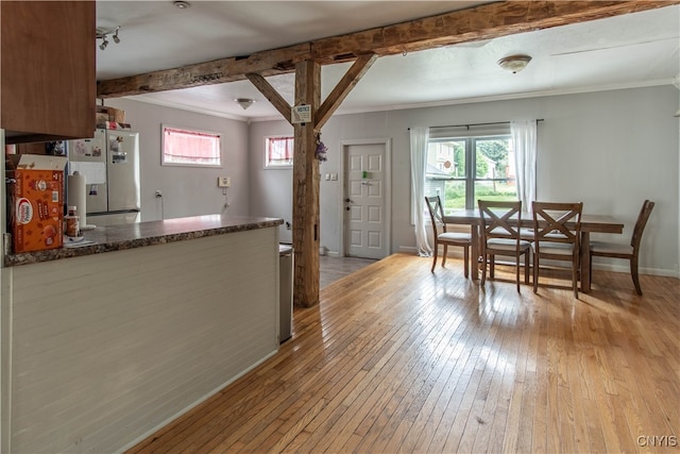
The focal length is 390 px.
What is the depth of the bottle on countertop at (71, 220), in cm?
158.7
